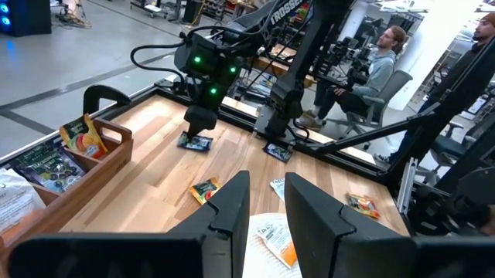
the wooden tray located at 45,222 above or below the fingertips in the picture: Below.
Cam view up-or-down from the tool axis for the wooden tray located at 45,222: Down.
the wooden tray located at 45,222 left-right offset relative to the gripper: Left by 0.249 meters.
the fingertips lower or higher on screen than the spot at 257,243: Higher.
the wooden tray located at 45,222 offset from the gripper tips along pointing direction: 0.142 meters.
